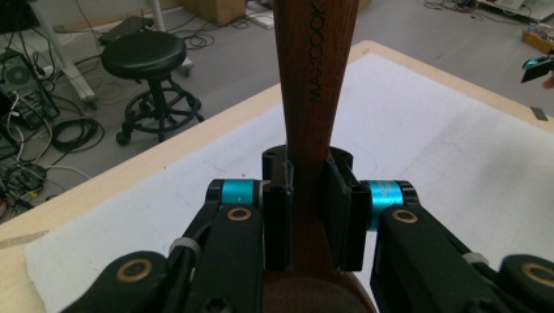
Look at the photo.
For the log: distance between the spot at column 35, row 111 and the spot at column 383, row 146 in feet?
5.2
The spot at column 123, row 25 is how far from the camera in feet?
7.2
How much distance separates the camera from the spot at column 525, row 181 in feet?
1.5
